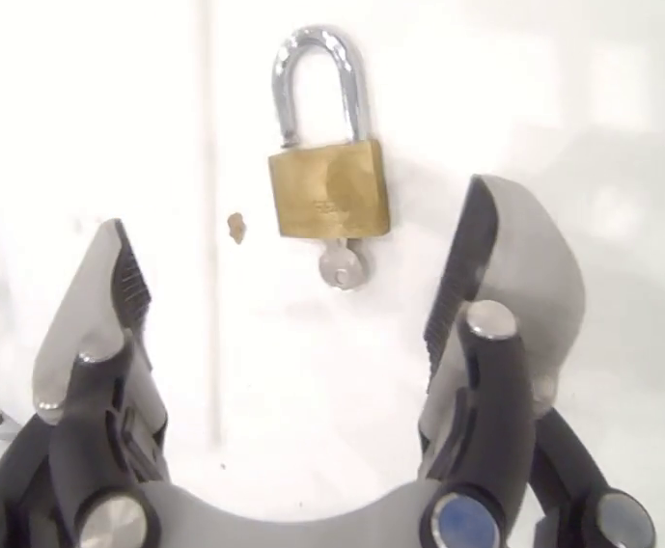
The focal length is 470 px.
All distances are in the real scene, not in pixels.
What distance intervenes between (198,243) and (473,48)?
150mm

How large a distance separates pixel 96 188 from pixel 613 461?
267 millimetres

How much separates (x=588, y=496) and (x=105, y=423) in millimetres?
83

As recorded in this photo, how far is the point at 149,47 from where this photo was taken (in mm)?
199

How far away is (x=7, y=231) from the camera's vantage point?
0.330m

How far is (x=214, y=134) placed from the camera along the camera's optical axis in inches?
7.72

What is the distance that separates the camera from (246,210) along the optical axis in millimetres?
202

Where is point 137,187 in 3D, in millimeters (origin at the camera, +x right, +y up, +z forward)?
(-103, 45, 234)

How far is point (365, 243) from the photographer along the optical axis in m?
0.177

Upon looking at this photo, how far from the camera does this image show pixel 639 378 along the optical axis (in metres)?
0.144

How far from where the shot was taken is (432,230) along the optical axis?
0.161 meters

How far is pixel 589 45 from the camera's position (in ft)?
0.393

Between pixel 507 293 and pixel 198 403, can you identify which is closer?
pixel 507 293

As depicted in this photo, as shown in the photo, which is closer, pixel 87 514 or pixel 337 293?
pixel 87 514

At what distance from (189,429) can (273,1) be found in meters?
0.236

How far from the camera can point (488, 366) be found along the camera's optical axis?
0.270 feet

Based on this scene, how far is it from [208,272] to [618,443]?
0.576ft

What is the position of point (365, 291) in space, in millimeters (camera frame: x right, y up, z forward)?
(12, -7, 184)

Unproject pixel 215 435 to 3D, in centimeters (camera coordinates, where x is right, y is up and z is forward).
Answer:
(-6.7, -9.1, 26.8)

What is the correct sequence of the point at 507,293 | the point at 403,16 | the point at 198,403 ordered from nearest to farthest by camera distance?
the point at 507,293
the point at 403,16
the point at 198,403

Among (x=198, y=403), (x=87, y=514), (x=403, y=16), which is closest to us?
(x=87, y=514)

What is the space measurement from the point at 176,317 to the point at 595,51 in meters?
0.221

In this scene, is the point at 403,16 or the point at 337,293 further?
the point at 337,293
